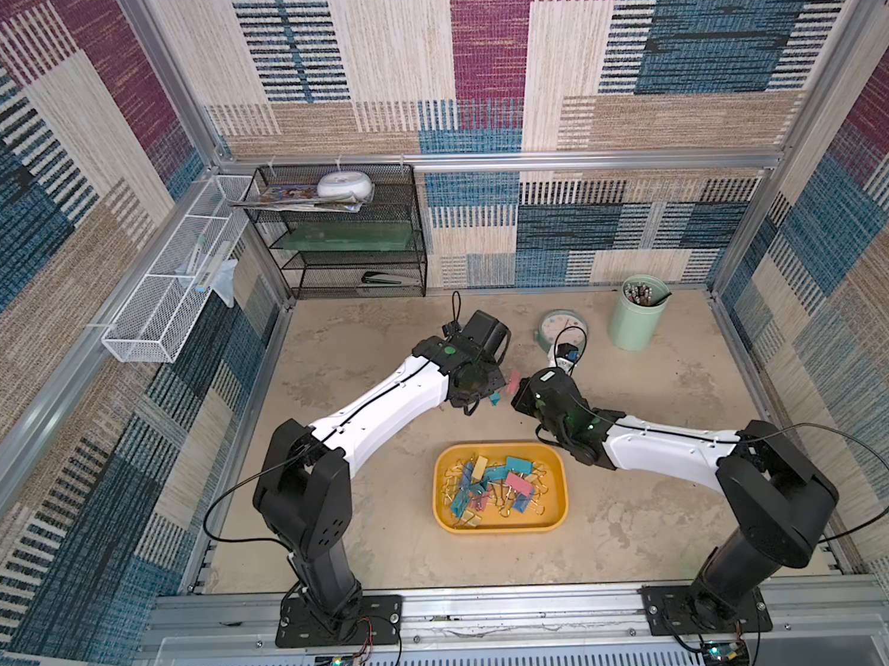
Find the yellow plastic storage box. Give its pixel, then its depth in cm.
(479, 488), 83.7 cm
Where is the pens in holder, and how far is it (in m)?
(641, 294), 0.977 m
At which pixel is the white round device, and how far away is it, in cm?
(343, 183), 90.9 cm
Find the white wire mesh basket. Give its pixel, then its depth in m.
(153, 325), 0.712 m
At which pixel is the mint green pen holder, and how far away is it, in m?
(634, 327), 1.053 m
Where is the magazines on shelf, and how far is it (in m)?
(278, 197), 0.928 m
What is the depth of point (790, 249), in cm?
97.6
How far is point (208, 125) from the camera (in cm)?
89.1
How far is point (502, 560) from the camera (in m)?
0.817
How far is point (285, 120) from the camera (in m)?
0.892
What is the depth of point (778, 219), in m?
1.012
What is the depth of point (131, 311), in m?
0.688
